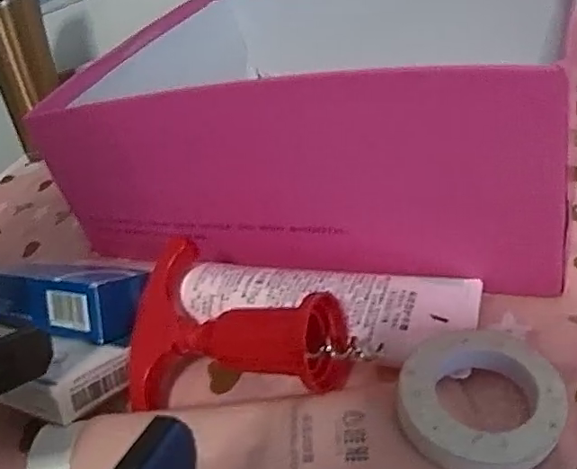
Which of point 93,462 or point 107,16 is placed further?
point 107,16

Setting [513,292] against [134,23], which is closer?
[513,292]

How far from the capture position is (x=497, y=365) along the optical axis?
18.7 centimetres

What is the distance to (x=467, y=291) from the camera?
21.9 centimetres

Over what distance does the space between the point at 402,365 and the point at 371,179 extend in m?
0.07

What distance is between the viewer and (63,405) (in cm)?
20.3

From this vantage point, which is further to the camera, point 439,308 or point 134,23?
point 134,23

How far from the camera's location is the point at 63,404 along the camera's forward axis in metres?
0.20

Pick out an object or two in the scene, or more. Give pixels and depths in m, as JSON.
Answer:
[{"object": "tape roll", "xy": [481, 405], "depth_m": 0.180}]

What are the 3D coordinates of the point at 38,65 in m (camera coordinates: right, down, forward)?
(-0.277, -0.179, 0.533)

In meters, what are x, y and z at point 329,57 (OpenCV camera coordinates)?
(0.030, -0.151, 0.455)

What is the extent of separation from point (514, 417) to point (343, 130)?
0.12m

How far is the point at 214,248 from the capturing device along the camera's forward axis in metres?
0.29

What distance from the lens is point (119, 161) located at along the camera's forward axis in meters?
0.28

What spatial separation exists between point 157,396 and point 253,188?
0.329 ft

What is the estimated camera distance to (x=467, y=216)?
20.7cm

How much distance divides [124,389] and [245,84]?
0.14m

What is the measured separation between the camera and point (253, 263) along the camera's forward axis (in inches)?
11.20
